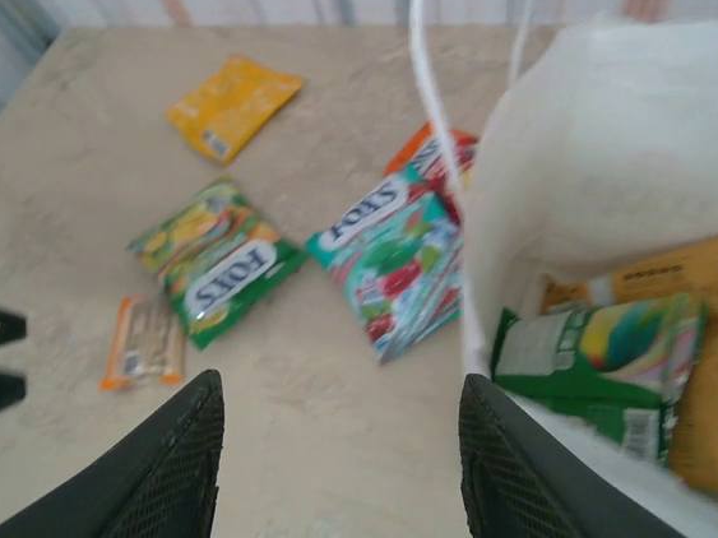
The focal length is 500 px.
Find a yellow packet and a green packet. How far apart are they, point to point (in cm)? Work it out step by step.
Yellow packet: at (218, 117), depth ≈ 62.2 cm
Green packet: at (610, 366), depth ≈ 31.1 cm
Offset across the image ≈ 38.9 cm
Depth offset = 62.2 - 31.1 = 31.1 cm
Distance = √(offset across the image² + depth offset²) = √(38.9² + 31.1²) = 49.8 cm
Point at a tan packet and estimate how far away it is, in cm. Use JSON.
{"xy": [708, 451], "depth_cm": 26.8}
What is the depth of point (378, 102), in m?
0.600
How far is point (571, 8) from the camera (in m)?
0.578
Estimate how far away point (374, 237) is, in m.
0.462
